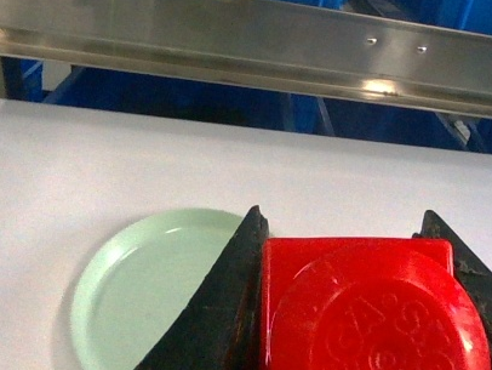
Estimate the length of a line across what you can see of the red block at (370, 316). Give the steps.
True size ≈ 3.1 cm
Edge pixels: (262, 316), (479, 316)
Size in the image = 479 - 262 = 217 px
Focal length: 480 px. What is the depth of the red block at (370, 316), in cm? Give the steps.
Distance = focal length × true size / size in the image = 480 × 3.1 / 217 = 6.9 cm
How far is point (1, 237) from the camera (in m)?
0.407
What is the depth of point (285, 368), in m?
0.063
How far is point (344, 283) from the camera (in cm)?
6.8
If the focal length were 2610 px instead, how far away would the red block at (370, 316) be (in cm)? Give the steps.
Distance = focal length × true size / size in the image = 2610 × 3.1 / 217 = 37.3 cm
